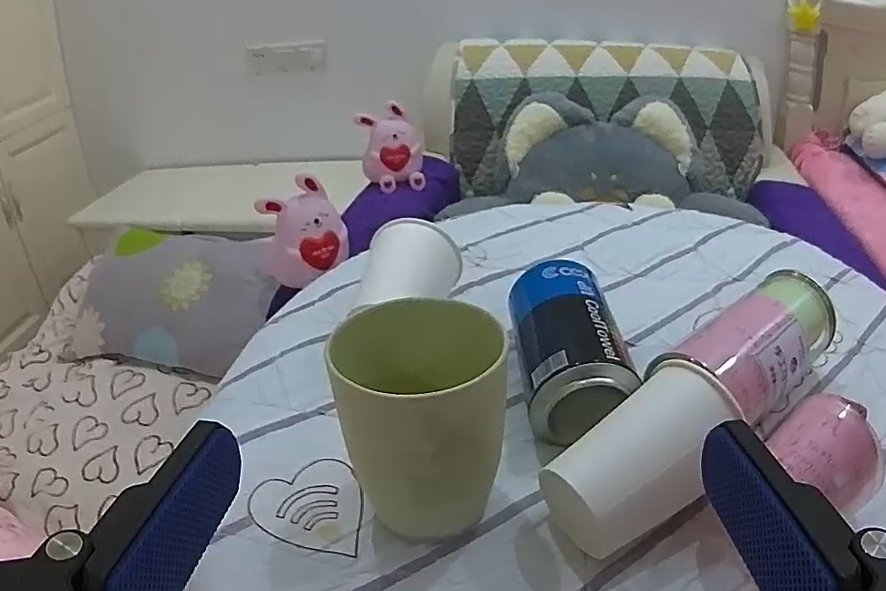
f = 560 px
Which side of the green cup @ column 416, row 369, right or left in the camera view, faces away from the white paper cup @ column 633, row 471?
Left
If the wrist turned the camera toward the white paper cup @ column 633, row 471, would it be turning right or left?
Right
